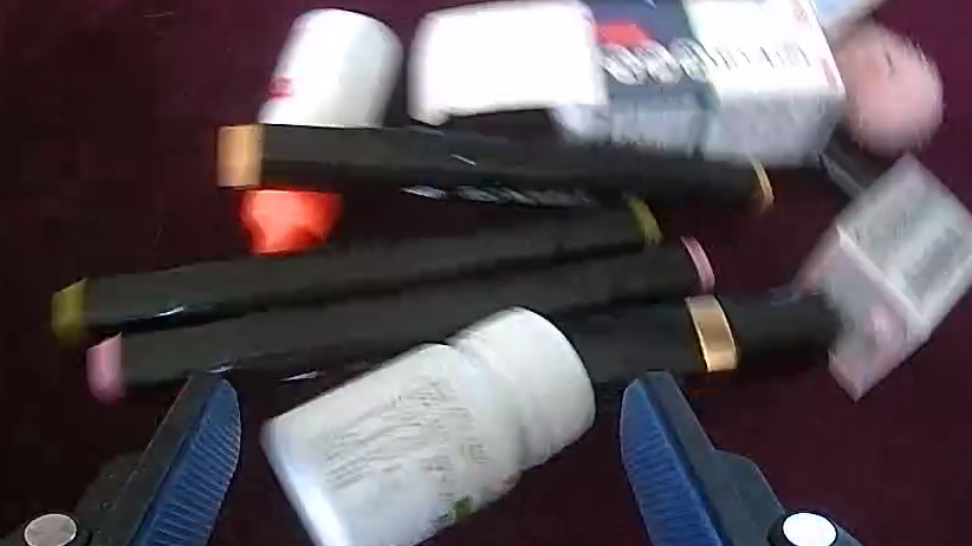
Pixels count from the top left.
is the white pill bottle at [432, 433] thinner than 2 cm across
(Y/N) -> N
